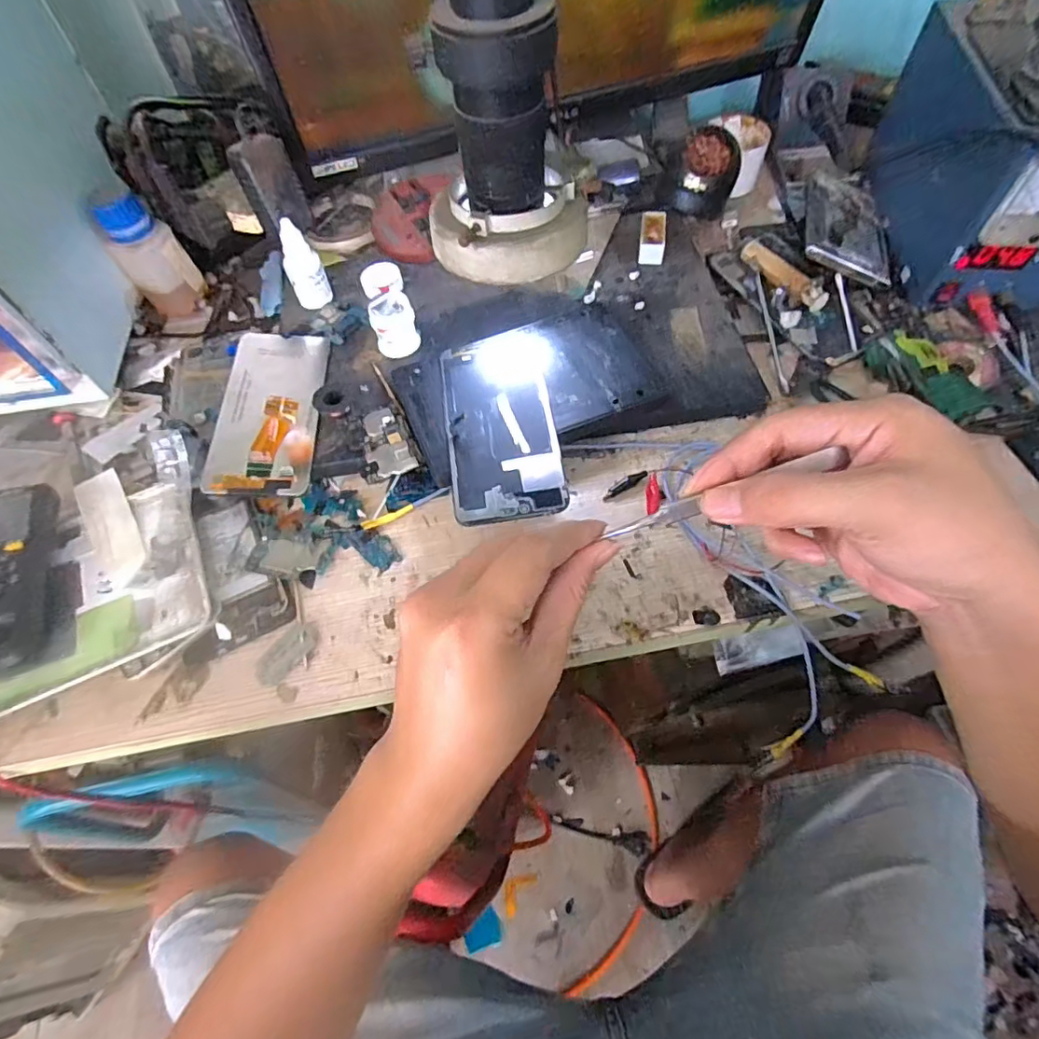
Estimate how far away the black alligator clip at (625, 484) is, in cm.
40.5
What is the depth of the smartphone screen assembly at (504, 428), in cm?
39.8
